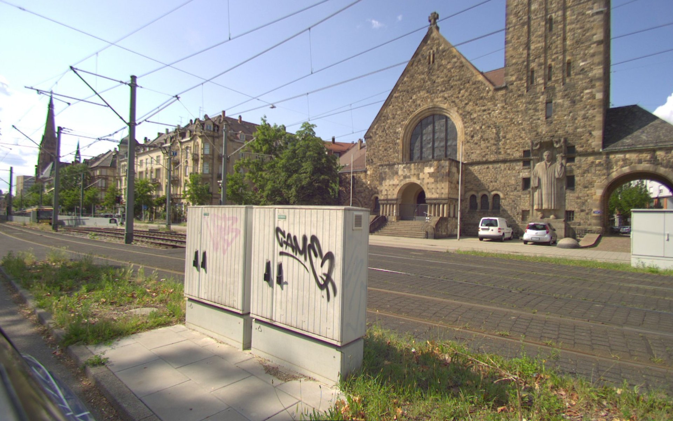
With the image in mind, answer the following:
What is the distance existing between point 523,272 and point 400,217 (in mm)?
24937

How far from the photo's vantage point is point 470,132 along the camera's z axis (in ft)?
108

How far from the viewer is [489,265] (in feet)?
35.9

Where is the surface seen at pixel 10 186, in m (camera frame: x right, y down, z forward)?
(-42.42, -2.99, 46.29)

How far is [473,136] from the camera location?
32.7 m

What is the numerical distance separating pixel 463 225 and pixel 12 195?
186 feet

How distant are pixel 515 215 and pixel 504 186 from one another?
2.66 m

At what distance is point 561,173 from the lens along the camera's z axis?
1082 inches

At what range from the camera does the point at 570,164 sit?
2768 centimetres

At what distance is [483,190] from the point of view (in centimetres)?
3194

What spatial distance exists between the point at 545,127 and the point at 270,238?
32.1 metres

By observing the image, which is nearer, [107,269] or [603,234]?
[107,269]

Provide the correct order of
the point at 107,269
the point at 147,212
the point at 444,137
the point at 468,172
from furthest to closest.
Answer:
the point at 147,212 → the point at 444,137 → the point at 468,172 → the point at 107,269

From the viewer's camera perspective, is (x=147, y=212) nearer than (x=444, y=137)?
No

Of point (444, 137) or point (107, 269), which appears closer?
point (107, 269)

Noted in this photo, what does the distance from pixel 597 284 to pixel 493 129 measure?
86.9ft

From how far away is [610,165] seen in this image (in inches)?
1019

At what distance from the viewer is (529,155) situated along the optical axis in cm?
3167

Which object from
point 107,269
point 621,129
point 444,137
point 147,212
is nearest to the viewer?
point 107,269

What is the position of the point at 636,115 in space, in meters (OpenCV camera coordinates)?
(23.46, -6.96, 26.86)

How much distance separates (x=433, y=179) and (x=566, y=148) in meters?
10.4

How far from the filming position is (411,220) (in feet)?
111

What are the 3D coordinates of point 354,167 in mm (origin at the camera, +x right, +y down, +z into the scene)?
(2949, -5025, 43601)
